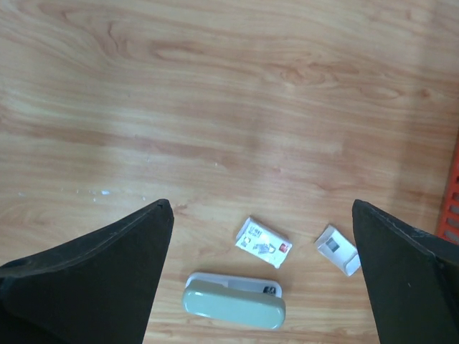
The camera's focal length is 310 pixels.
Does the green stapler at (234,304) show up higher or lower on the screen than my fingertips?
lower

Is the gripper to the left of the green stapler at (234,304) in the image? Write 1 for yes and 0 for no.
0

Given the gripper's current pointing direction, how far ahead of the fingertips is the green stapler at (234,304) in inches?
0.4

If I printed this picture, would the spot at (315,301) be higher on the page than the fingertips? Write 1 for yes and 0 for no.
0

